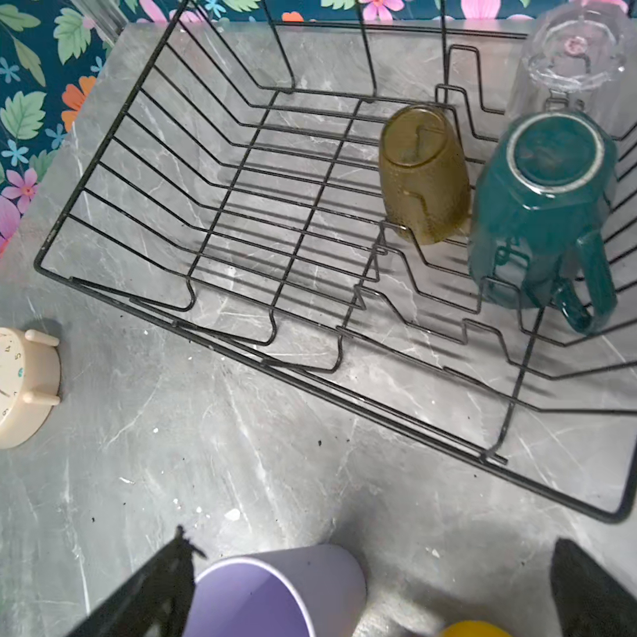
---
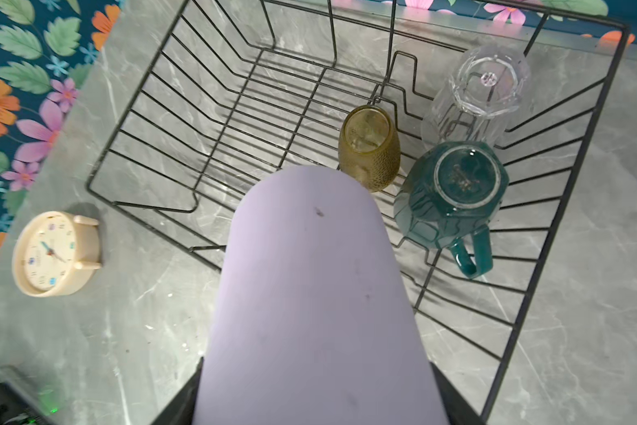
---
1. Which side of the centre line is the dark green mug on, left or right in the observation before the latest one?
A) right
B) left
A) right
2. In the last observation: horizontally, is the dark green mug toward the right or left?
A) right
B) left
A) right
